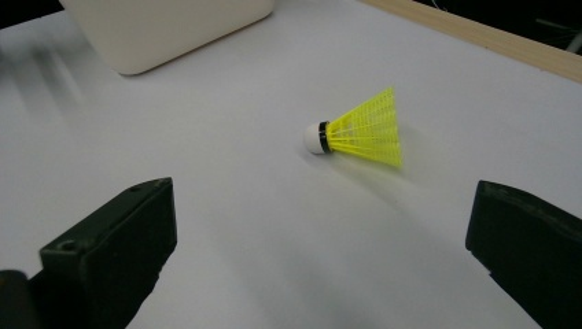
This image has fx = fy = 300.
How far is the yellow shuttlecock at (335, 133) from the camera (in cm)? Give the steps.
Physical span ≈ 7.7 cm
Opposite edges: (303, 137), (397, 127)
Span in the image = √((397 - 303)² + (137 - 127)²) = 95 px
Distance from the camera = focal length × physical span / span in the image = 300 × 7.7 / 95 = 24.3 cm
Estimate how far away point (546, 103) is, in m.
0.28
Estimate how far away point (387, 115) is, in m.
0.22
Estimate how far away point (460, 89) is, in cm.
30.1
